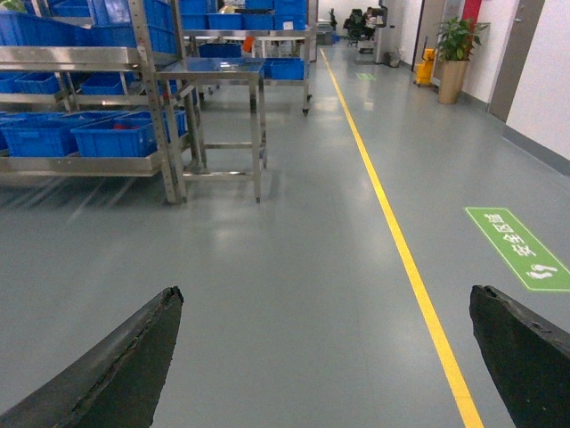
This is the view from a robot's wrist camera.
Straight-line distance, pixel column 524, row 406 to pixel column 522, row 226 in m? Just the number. 2.35
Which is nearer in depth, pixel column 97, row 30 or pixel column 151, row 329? pixel column 151, row 329
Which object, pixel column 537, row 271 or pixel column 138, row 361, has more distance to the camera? pixel column 537, row 271
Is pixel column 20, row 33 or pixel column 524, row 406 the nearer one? pixel column 524, row 406
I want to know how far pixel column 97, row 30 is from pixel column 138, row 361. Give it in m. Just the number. 2.52
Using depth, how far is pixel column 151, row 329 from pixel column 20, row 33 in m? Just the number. 2.23
